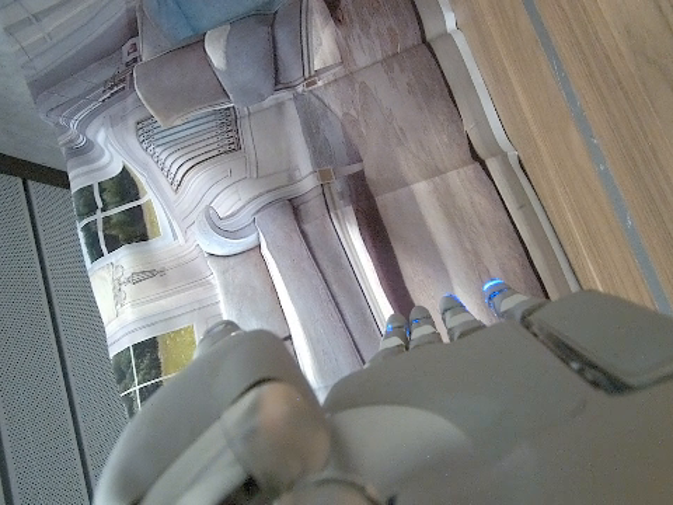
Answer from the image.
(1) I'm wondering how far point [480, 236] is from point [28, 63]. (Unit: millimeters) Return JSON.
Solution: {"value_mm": 1079}
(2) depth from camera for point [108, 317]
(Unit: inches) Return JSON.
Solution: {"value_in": 27.4}
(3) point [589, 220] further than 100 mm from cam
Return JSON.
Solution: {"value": true}
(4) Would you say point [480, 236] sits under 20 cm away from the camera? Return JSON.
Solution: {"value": false}
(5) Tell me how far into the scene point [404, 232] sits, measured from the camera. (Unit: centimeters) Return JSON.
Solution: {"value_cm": 42.5}
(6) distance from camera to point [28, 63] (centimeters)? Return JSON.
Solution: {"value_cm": 83.5}
